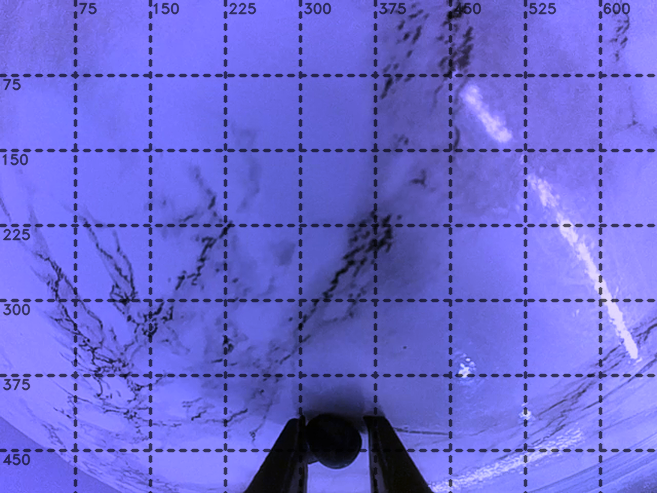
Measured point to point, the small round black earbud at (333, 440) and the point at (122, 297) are 6.8 centimetres apart.
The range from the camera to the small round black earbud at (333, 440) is 8.9 centimetres.
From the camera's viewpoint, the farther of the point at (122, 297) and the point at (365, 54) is the point at (122, 297).
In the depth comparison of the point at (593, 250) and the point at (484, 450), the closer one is the point at (593, 250).
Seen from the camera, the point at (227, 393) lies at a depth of 9.0 centimetres.
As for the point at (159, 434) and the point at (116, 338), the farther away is the point at (159, 434).
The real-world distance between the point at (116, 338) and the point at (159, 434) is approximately 7.0 centimetres.
